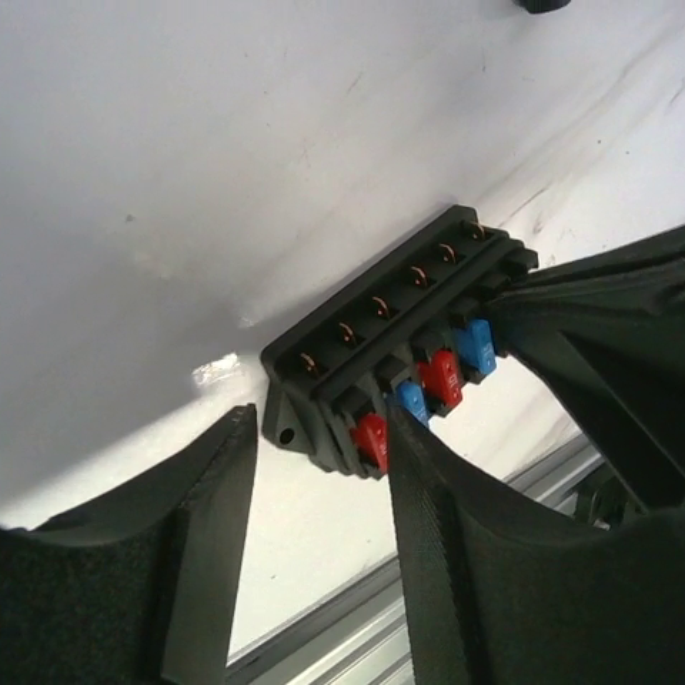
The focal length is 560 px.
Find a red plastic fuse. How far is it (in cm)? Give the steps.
Pixel: (440, 374)
Edge pixels: (423, 386), (460, 375)
Span in pixels = sqrt((460 - 423)^2 + (386 - 375)^2) = 39 px
Real span: about 1.2 cm
Distance from the camera = focal length * real span / span in pixels = 560 * 1.2 / 39 = 17.2 cm
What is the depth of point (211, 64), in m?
0.129
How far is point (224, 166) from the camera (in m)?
0.139
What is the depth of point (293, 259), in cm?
16.1
